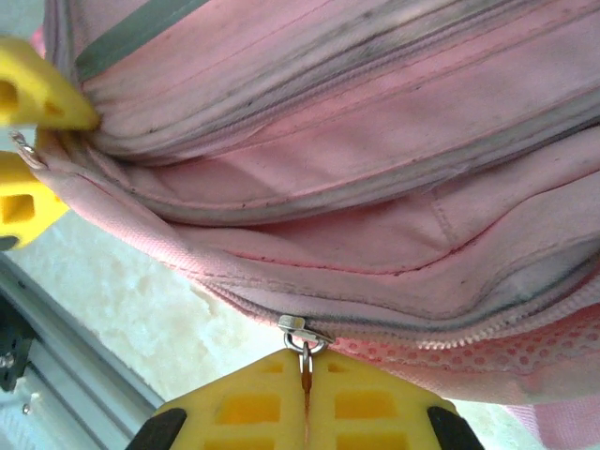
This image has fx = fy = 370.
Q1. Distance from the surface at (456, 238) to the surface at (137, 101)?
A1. 5.1 in

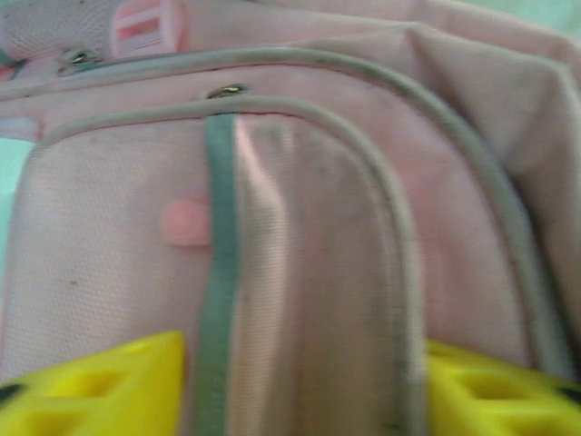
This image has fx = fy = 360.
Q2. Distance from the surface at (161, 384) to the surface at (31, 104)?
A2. 5.7 in

